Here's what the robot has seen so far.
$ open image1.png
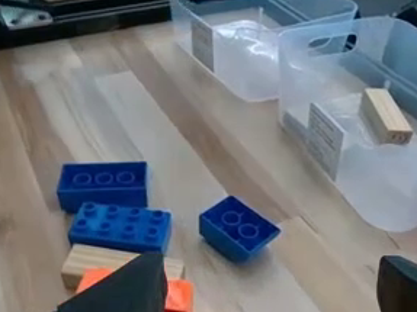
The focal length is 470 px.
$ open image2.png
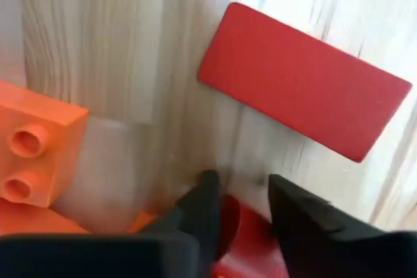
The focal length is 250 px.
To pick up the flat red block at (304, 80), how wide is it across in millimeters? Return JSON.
{"result_mm": 28}
